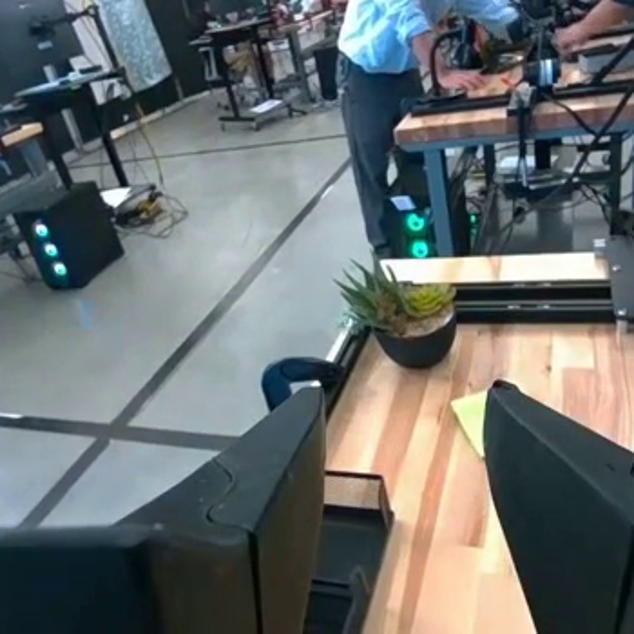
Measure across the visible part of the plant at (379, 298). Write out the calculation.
Physical size ≈ 12.8 cm
Endpoints: (340, 287), (446, 317)
Size in the image = sqrt((446 - 340)^2 + (317 - 287)^2) = 110 px
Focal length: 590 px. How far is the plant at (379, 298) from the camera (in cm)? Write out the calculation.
Distance from the camera = focal length * physical size / size in the image = 590 * 12.8 / 110 = 68.7 cm
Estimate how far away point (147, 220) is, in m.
4.139
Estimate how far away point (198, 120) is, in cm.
625.9
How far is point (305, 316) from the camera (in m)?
2.553
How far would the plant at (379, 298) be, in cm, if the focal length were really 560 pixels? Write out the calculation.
Distance from the camera = focal length * physical size / size in the image = 560 * 12.8 / 110 = 65.2 cm
